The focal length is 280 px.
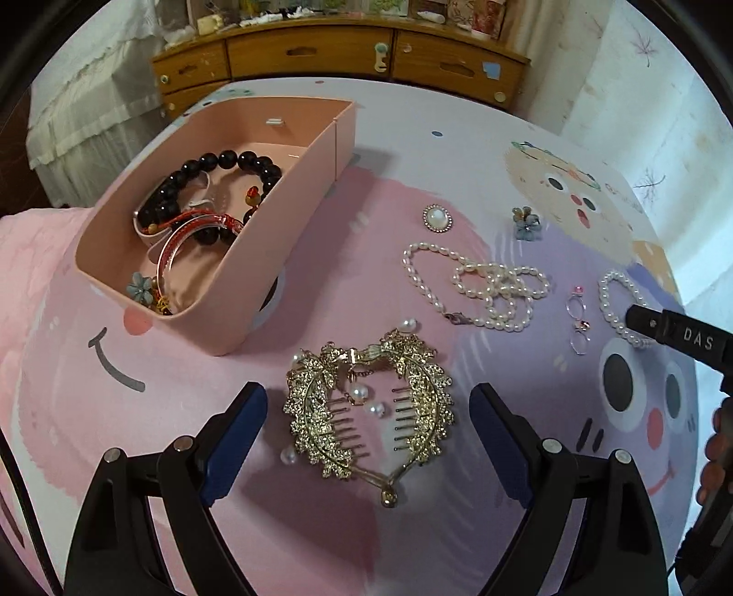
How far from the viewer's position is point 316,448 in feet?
0.353

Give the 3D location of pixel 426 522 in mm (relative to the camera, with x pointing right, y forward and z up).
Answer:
(27, 96, -93)

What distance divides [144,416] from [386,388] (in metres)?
0.128

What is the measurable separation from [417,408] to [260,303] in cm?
9.0

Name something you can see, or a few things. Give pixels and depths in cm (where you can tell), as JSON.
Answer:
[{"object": "gold leaf hair comb", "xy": [316, 404], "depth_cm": 11.6}, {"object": "black bead bracelet", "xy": [219, 162]}, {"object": "wooden dresser", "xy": [339, 51]}, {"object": "pearl brooch", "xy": [437, 218], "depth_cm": 16.9}, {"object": "pink box", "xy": [284, 239], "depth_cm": 13.8}, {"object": "pearl necklace", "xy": [495, 284]}]

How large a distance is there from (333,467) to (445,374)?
65 mm

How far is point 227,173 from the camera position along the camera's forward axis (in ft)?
0.597

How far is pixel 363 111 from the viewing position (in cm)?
23.9

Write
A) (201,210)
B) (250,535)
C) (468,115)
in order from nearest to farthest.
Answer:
1. (250,535)
2. (201,210)
3. (468,115)

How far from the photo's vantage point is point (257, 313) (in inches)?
5.33

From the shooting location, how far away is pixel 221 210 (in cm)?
16.4

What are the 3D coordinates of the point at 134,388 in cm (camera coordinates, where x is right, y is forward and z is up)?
(-12.6, 11.2, -4.2)

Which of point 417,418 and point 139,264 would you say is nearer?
point 417,418

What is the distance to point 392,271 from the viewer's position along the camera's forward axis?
150 millimetres

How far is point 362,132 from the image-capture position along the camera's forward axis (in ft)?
0.708

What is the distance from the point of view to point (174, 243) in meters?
0.123

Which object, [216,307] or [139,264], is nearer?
[216,307]

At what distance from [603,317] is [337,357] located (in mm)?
183
